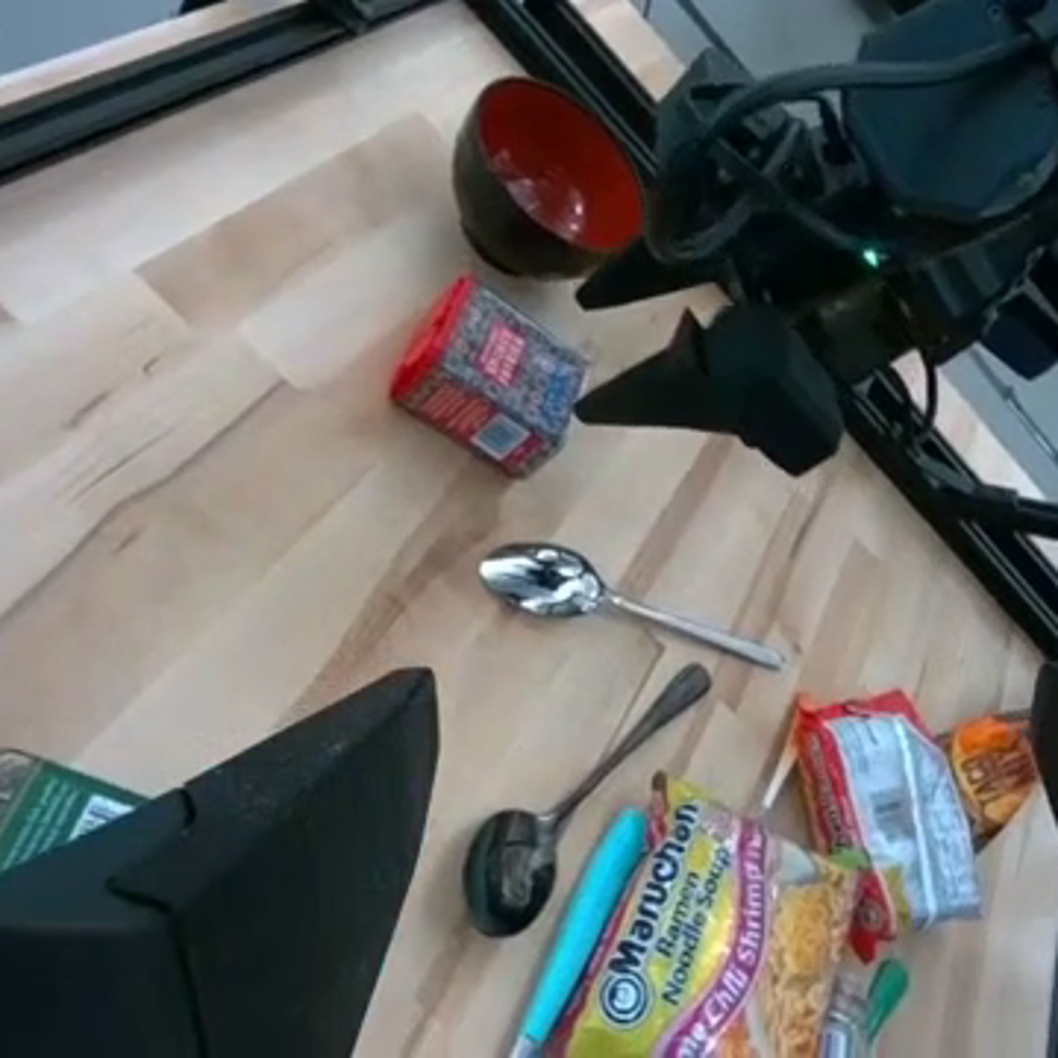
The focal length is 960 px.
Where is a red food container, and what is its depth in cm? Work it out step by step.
Location: (489, 377)
Opposite edges: (418, 330), (565, 428)
Size in pixels = √((565 − 418)² + (428 − 330)²) = 177 px
Actual size ≈ 8.3 cm
Distance = focal length × actual size ÷ size in pixels = 960 × 8.3 ÷ 177 = 45.0 cm
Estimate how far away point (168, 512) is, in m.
0.379
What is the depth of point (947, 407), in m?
0.833
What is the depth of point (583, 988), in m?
0.395
